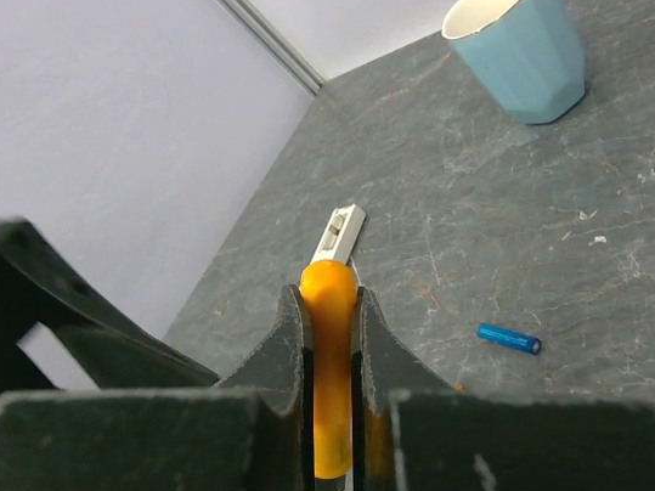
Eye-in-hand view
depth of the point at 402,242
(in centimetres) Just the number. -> 44.4
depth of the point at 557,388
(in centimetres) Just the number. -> 26.5
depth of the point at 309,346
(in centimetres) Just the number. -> 10.8
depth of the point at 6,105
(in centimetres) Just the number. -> 67.3
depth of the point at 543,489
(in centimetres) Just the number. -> 3.0
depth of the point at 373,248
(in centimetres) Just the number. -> 47.1
